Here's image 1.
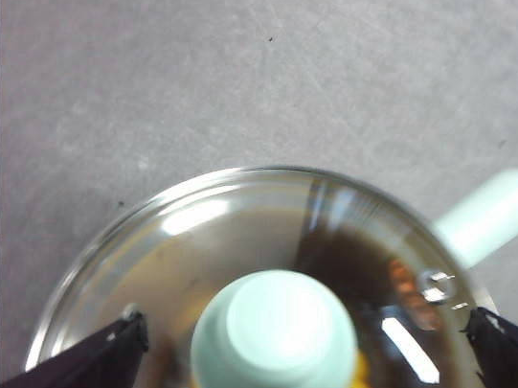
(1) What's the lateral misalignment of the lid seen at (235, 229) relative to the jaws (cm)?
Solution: 3.1 cm to the left.
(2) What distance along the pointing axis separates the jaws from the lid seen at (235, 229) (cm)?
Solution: 5.9 cm.
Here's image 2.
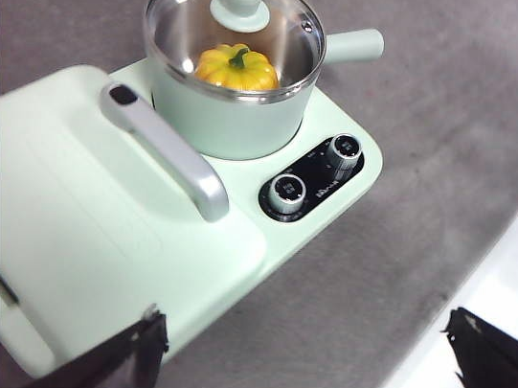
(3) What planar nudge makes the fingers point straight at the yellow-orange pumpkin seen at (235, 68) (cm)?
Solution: 6.5 cm to the left and 6.1 cm up.
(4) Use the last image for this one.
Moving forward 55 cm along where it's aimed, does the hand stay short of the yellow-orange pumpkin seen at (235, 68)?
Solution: No.
